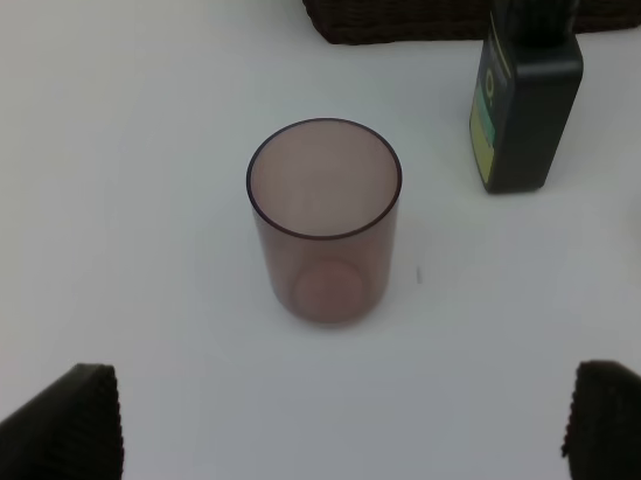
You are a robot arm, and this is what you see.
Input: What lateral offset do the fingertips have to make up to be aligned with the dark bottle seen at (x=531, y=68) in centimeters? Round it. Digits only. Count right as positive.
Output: 10
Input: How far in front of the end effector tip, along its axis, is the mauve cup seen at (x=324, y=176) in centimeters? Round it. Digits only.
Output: 24
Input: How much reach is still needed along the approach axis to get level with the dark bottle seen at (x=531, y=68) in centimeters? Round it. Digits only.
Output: 25
